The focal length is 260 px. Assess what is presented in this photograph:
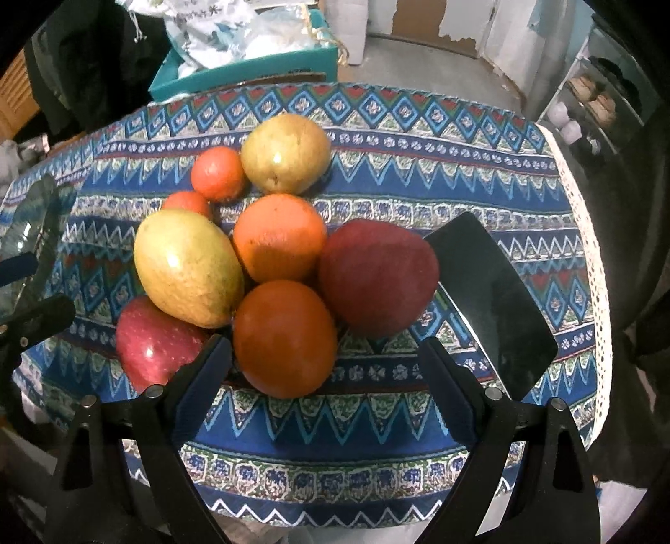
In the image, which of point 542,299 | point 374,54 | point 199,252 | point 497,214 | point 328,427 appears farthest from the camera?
point 374,54

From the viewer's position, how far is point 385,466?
129mm

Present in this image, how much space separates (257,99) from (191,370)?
266mm

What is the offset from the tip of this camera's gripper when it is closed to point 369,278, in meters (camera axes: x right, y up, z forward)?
(0.022, 0.033, 0.000)

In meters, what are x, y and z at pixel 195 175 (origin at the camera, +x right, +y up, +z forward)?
(-0.101, 0.075, 0.175)

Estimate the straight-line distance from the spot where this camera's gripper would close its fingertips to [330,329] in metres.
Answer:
0.007

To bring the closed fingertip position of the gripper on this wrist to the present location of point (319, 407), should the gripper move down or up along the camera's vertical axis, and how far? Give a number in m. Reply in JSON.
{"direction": "down", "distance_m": 0.053}

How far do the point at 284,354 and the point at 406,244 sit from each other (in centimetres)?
8.3

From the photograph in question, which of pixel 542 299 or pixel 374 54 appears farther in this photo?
pixel 374 54

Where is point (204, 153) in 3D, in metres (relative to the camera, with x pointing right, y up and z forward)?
(-0.095, 0.093, 0.175)

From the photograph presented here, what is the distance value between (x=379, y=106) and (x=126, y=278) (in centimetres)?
29.6

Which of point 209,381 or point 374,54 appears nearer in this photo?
point 209,381

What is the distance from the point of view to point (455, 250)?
0.617 feet

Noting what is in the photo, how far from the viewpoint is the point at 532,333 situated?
0.527 feet

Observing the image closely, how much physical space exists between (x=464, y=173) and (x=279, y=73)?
1.150 ft

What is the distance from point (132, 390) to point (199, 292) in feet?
0.425

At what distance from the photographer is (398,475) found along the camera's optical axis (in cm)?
12.5

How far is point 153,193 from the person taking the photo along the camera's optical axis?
0.681ft

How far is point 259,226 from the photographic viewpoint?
148mm

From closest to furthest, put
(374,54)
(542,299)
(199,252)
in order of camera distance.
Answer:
1. (199,252)
2. (542,299)
3. (374,54)

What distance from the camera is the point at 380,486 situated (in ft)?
0.392

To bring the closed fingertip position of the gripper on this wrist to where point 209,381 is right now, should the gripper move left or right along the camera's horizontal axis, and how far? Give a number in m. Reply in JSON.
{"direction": "left", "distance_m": 0.046}

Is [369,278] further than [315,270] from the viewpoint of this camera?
No

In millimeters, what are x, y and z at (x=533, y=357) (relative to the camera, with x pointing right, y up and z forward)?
(175, -72, 154)

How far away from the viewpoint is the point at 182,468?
0.043m

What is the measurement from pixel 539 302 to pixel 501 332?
0.202 ft

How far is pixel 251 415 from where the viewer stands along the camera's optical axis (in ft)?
0.487
